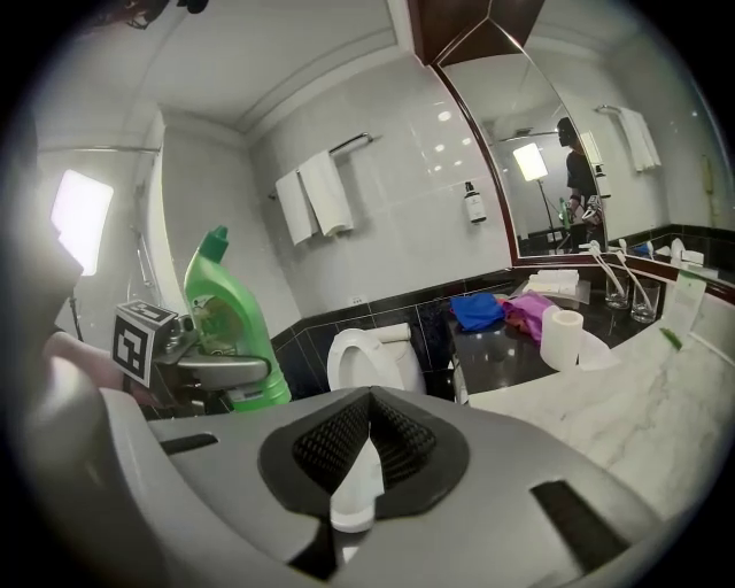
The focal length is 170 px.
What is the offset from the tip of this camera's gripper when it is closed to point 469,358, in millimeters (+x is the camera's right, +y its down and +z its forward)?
(255, 106, 281)

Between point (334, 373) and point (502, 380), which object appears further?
point (334, 373)

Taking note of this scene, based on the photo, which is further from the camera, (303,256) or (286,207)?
(303,256)

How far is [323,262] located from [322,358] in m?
0.63

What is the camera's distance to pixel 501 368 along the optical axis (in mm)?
313

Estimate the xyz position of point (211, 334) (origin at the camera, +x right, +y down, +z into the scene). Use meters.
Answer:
(-0.180, 0.045, 0.155)

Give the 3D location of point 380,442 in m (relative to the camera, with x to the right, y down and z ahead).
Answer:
(0.006, 0.090, 0.087)

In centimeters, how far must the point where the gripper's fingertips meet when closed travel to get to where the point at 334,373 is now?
71.4

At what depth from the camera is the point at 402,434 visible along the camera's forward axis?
71mm

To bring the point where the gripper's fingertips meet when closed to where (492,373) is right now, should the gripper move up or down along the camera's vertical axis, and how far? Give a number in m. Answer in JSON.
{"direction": "down", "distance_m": 0.117}

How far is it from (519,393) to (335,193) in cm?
87.8

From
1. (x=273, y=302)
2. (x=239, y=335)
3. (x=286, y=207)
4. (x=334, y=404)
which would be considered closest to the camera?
(x=334, y=404)

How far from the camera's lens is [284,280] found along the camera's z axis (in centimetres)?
97.5

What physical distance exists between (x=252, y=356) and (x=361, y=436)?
147 mm

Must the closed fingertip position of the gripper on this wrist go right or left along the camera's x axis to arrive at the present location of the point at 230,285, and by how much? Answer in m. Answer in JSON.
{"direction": "left", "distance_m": 0.147}

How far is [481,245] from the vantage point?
0.65m

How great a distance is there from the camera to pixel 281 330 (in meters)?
0.88

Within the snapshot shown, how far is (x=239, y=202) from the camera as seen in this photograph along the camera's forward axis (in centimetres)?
75.2

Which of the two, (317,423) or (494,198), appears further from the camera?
(494,198)

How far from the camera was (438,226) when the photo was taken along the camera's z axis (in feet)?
2.25

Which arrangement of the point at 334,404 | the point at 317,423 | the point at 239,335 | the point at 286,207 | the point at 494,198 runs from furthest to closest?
the point at 286,207, the point at 494,198, the point at 239,335, the point at 334,404, the point at 317,423

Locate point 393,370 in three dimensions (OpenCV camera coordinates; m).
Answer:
(0.090, 0.292, 0.642)

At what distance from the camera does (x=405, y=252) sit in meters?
0.76

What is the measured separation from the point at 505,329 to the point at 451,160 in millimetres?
691

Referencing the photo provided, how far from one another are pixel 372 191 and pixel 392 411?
83.1 centimetres

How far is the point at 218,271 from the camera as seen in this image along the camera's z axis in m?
0.16

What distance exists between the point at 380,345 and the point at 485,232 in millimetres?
643
